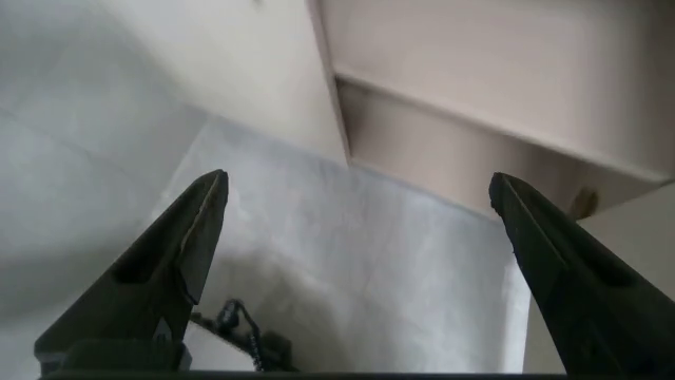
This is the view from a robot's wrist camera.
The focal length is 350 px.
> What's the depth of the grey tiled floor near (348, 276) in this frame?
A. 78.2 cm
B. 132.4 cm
A
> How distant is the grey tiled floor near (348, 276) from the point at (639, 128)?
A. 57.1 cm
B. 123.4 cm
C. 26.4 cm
A
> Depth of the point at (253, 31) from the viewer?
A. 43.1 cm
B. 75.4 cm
A
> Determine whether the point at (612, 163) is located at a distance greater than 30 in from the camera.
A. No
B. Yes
A
